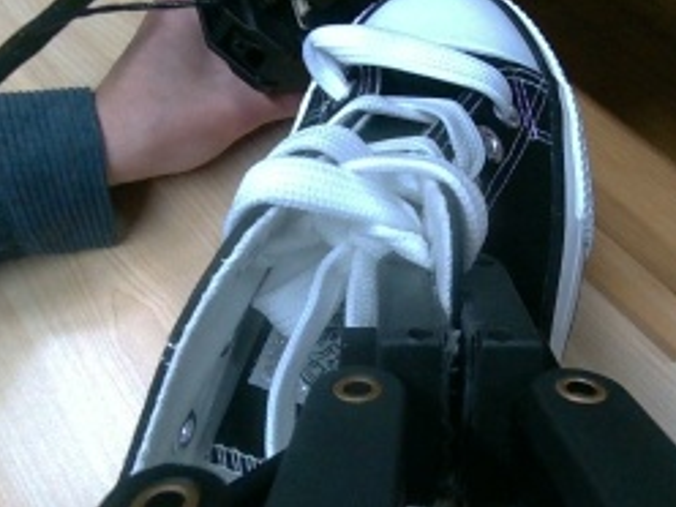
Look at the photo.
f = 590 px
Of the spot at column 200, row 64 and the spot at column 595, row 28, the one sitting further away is the spot at column 595, row 28.
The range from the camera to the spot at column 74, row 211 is 29.1 cm.
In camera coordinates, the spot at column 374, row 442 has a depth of 6.3 cm.
